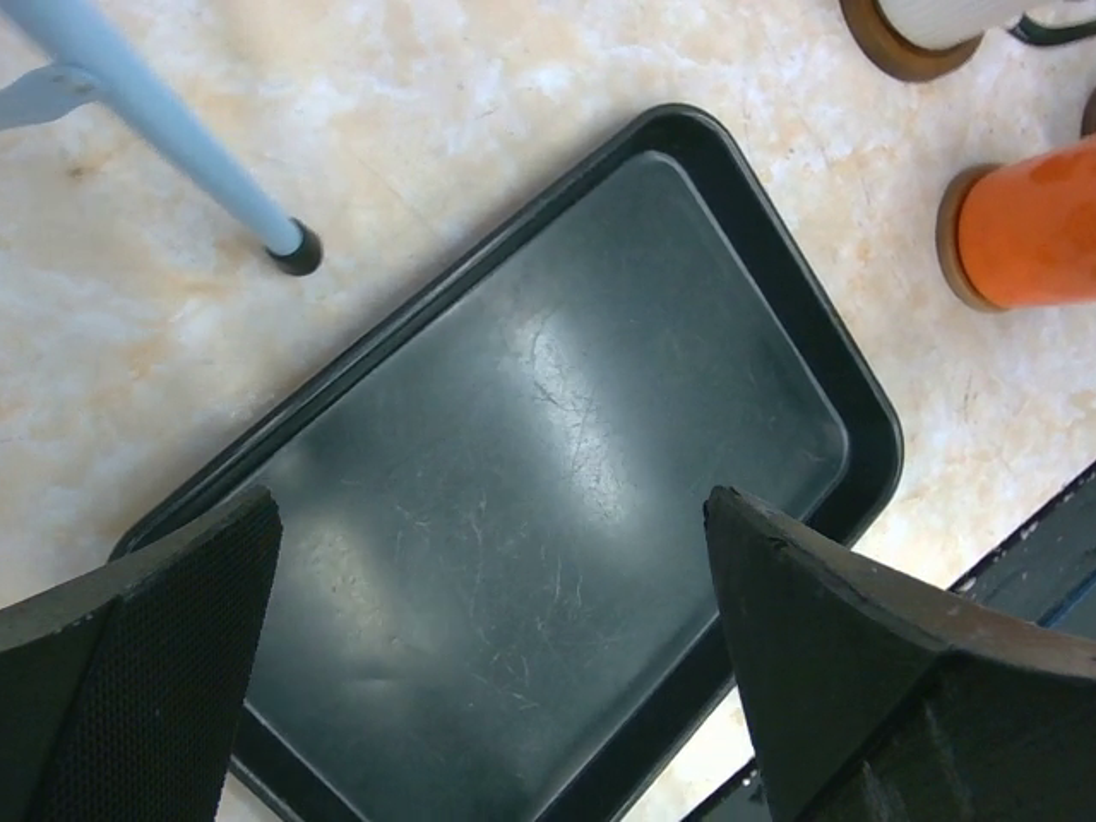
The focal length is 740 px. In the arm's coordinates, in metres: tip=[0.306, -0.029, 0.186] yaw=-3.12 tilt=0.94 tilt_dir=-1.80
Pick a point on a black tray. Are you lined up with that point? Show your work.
Black tray: pixel (617, 369)
Going straight down, the gripper lands at: (358, 468)
Offset right in the picture ≈ 0.124 m
Offset up in the picture ≈ 0.046 m
Picture right, in the arm's axes = (cos(yaw), sin(yaw)) = (cos(-3.12), sin(-3.12)) = (-1.000, -0.022)
Picture up, in the arm's axes = (-sin(yaw), cos(yaw)) = (0.022, -1.000)
Move = offset right × picture right + offset up × picture up = 0.124 × (-1.000, -0.022) + 0.046 × (0.022, -1.000) = (-0.123, -0.049) m
Target = tip + move = (0.306, -0.029) + (-0.123, -0.049) = (0.183, -0.078) m
Distance to move = √((-0.123)² + (-0.049)²) = 0.132 m
Lined up (within 0.02 m)? 0.132 ≥ 0.02, so no
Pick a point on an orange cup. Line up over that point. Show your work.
Orange cup: pixel (1071, 226)
Going straight down, the gripper lands at: (358, 468)
Offset right in the picture ≈ 0.347 m
Offset up in the picture ≈ 0.121 m
Picture right, in the arm's axes = (cos(yaw), sin(yaw)) = (cos(-3.12), sin(-3.12)) = (-1.000, -0.022)
Picture up, in the arm's axes = (-sin(yaw), cos(yaw)) = (0.022, -1.000)
Move = offset right × picture right + offset up × picture up = 0.347 × (-1.000, -0.022) + 0.121 × (0.022, -1.000) = (-0.344, -0.129) m
Target = tip + move = (0.306, -0.029) + (-0.344, -0.129) = (-0.038, -0.158) m
Distance to move = √((-0.344)² + (-0.129)²) = 0.367 m
Lined up already (within 0.02 m)? 0.367 ≥ 0.02, so no
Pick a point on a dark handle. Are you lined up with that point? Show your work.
Dark handle: pixel (1042, 38)
Going straight down, the gripper lands at: (358, 468)
Offset right in the picture ≈ 0.361 m
Offset up in the picture ≈ 0.231 m
Picture right, in the arm's axes = (cos(yaw), sin(yaw)) = (cos(-3.12), sin(-3.12)) = (-1.000, -0.022)
Picture up, in the arm's axes = (-sin(yaw), cos(yaw)) = (0.022, -1.000)
Move = offset right × picture right + offset up × picture up = 0.361 × (-1.000, -0.022) + 0.231 × (0.022, -1.000) = (-0.356, -0.239) m
Target = tip + move = (0.306, -0.029) + (-0.356, -0.239) = (-0.050, -0.268) m
Distance to move = √((-0.356)² + (-0.239)²) = 0.429 m
Lined up (within 0.02 m)? 0.429 ≥ 0.02, so no
